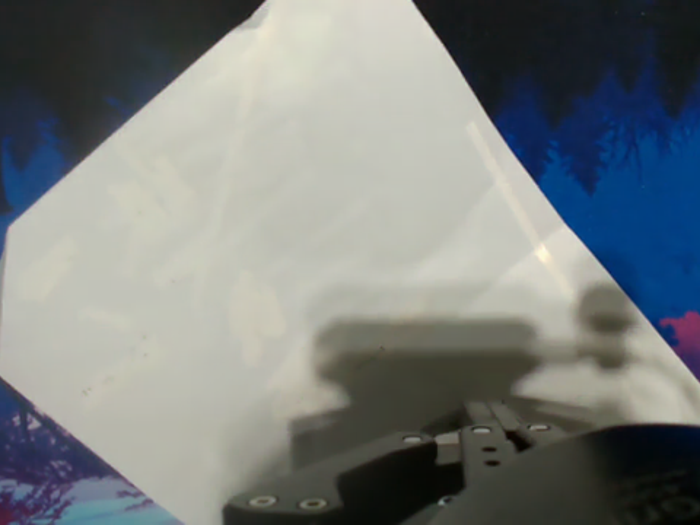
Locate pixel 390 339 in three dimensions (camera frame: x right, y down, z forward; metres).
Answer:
(0.018, 0.034, 0.288)

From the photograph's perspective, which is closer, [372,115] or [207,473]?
[372,115]

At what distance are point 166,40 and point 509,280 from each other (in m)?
0.18

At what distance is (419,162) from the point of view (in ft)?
0.89

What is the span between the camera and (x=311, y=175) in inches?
10.39

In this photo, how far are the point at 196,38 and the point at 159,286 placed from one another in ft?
0.34

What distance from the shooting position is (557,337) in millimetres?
292

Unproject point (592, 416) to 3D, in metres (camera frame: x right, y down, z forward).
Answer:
(0.110, 0.070, 0.295)

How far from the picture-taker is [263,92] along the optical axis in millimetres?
249

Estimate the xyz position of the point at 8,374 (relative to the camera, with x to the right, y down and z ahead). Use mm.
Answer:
(-133, 43, 264)

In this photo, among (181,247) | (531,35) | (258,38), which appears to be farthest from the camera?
(531,35)

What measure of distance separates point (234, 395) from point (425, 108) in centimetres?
14.4

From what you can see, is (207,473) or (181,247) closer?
(181,247)

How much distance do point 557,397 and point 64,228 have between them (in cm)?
21.7

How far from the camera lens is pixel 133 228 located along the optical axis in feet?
0.84

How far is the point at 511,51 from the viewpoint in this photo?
0.932 feet

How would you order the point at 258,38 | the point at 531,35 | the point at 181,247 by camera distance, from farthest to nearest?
the point at 531,35 > the point at 181,247 > the point at 258,38

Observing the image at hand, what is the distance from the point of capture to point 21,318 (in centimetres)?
25.9

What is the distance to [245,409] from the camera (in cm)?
28.5

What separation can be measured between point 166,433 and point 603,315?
0.20m

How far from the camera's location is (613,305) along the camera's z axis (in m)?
0.29

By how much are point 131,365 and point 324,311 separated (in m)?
0.08
